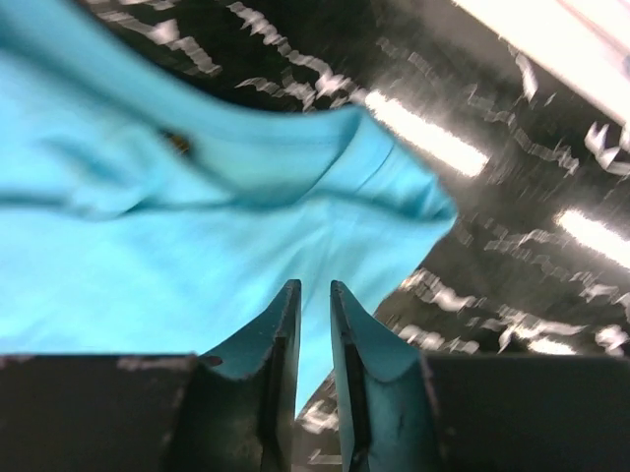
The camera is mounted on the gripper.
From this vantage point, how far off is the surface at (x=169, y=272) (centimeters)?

Approximately 20.3 cm.

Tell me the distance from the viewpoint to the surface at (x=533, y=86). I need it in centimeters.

Approximately 16.3 cm.

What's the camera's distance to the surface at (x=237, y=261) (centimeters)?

Approximately 20.0 cm.

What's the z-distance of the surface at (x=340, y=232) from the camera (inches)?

Approximately 7.4 in.

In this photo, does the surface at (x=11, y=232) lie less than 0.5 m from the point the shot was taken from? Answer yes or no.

Yes.

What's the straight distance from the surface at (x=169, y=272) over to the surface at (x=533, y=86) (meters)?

Approximately 0.194 m.

